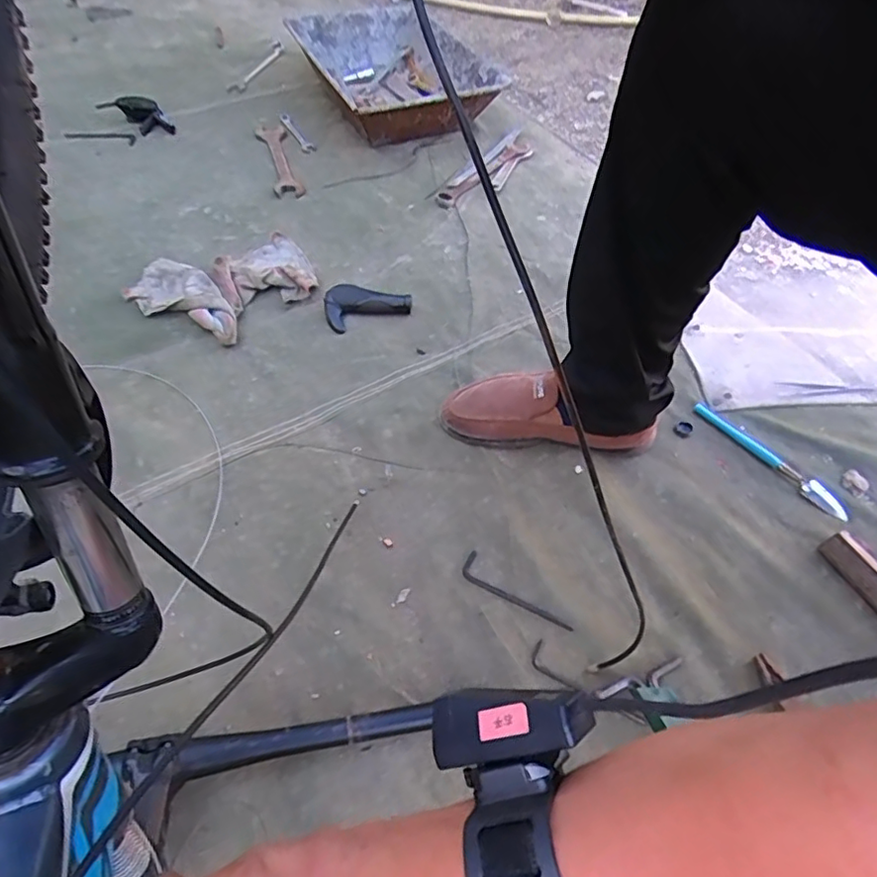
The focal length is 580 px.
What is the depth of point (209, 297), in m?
0.839
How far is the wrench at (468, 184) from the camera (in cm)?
106.8
